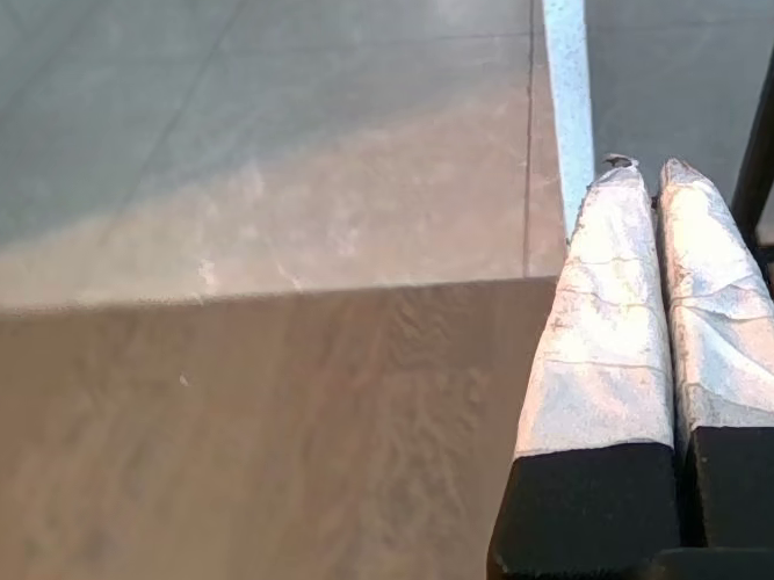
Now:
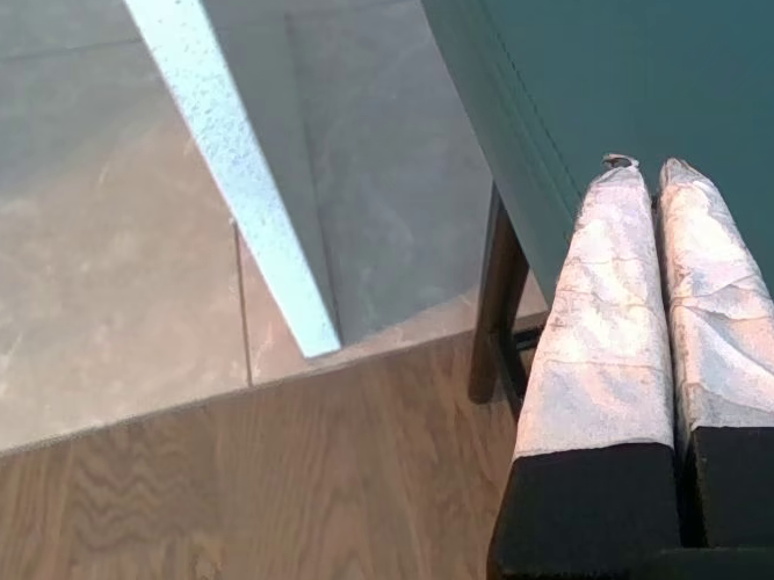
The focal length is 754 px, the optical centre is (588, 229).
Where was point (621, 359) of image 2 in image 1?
on the gripper
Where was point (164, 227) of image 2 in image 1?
[475, 162]
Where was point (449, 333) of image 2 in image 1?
hidden
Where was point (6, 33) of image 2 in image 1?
[382, 27]
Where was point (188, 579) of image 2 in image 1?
[462, 400]
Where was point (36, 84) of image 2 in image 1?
[397, 61]
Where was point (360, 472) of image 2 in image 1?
hidden
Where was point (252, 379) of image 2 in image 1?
[527, 273]
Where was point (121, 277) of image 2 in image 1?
[440, 191]
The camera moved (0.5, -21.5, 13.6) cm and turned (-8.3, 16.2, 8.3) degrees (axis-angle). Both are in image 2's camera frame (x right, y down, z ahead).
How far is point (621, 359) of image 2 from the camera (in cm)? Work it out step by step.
Same point in image 1: it moves with the camera, so can't triangulate
Depth ≈ 9.1 cm
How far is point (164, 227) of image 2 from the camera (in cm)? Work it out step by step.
Same point in image 1: (475, 162)
Lens distortion: small
Corrected for the turn = (475, 162) rotated by (8.3, -16.2, -8.3) degrees = (217, 74)
Shift in y = 74 - 227 = -153 px
Pixels from centre = 74 - 229 = -155 px
Depth = (focal length * move down - pixels from centre * move ahead) / shift = (754 * (-21.5) - (-155) * 13.6) / (-153) = (-16211 - (-2108)) / (-153) = -14103 / (-153) = 92.2 cm
